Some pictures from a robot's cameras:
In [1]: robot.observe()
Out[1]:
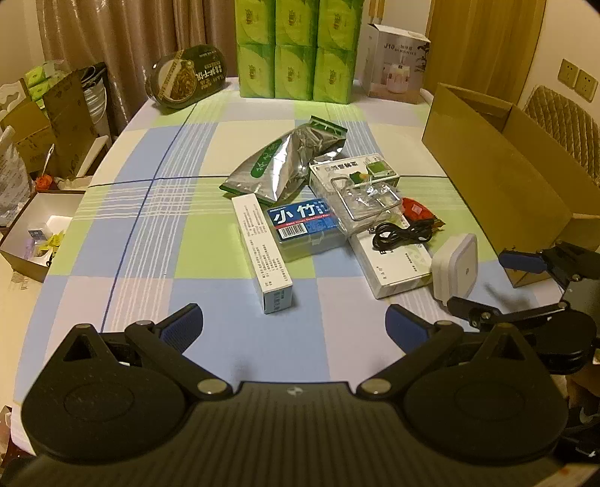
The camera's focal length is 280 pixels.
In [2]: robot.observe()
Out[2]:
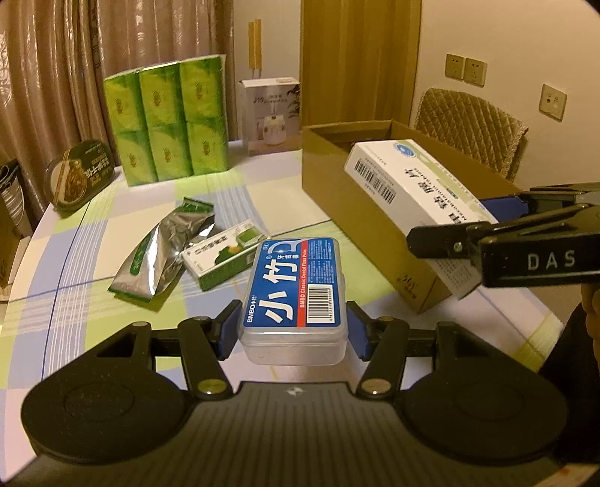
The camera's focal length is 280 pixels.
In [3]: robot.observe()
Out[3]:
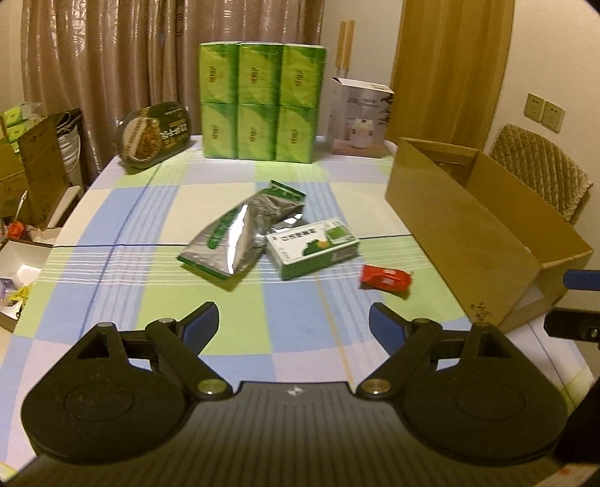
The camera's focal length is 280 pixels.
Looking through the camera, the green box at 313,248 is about 345 mm away.
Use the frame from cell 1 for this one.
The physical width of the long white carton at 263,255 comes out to 27 mm.
